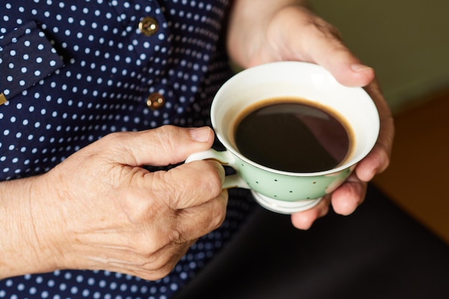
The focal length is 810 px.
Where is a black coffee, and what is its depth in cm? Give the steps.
Pixel: (293, 136)
Opposite edges: (234, 130), (351, 142)
Apparent size = sqrt((351 - 234)**2 + (142 - 130)**2) = 118 px
Actual size ~ 6.8 cm
Distance = focal length * actual size / apparent size = 810 * 6.8 / 118 = 46.7 cm
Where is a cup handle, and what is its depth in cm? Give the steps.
Pixel: (224, 161)
Opposite edges: (200, 151), (249, 187)
Apparent size = sqrt((249 - 200)**2 + (187 - 151)**2) = 61 px
Actual size ~ 3.3 cm
Distance = focal length * actual size / apparent size = 810 * 3.3 / 61 = 43.8 cm
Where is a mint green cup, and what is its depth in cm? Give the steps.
Pixel: (299, 87)
Opposite edges: (186, 160), (375, 109)
Apparent size = sqrt((375 - 186)**2 + (160 - 109)**2) = 196 px
Actual size ~ 11.3 cm
Distance = focal length * actual size / apparent size = 810 * 11.3 / 196 = 46.7 cm
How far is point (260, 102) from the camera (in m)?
0.483
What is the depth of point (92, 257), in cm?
45.2
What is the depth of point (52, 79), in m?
0.441
